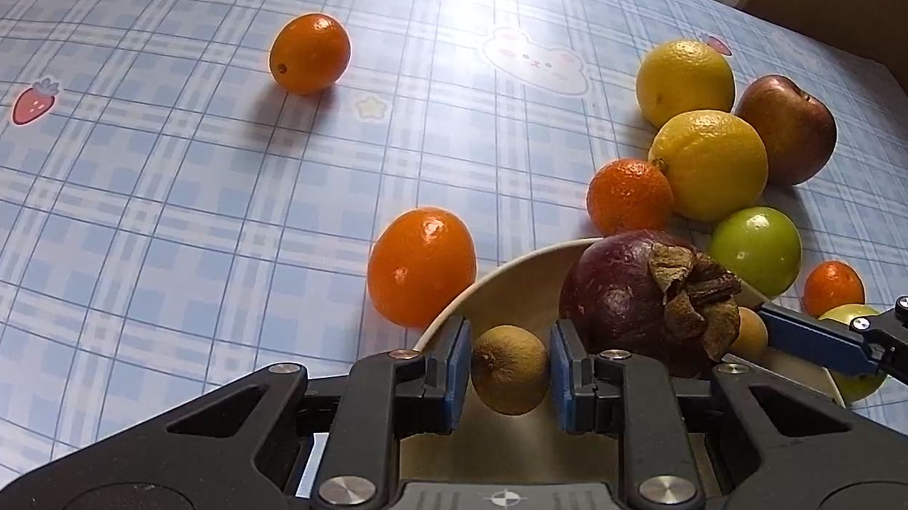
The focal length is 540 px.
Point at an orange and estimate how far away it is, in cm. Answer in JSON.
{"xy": [423, 261], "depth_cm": 17.1}
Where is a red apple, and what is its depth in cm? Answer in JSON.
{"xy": [794, 127], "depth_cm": 27.2}
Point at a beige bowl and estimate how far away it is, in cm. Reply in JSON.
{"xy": [491, 448], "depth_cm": 16.3}
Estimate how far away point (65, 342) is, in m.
0.136
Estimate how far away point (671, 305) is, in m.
0.154
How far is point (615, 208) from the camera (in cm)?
22.1
